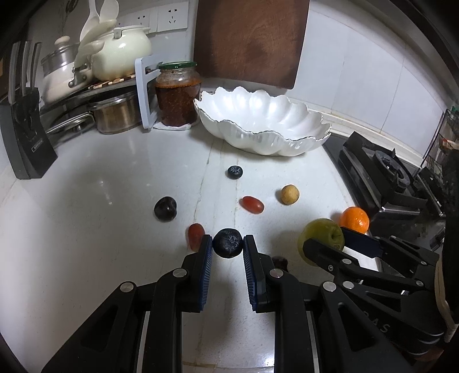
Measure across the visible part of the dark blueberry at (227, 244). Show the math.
Physical span ≈ 2.1 cm
Endpoints: (227, 228), (227, 258)
Span in pixels = 258 - 228 = 30 px
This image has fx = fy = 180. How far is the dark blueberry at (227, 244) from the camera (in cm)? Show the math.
Distance = focal length * physical span / span in pixels = 180 * 2.1 / 30 = 12.6 cm
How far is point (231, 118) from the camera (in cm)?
39.0
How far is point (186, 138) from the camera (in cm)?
33.3
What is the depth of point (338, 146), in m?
0.375
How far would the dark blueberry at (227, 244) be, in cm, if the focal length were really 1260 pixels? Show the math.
Distance = focal length * physical span / span in pixels = 1260 * 2.1 / 30 = 88.2 cm
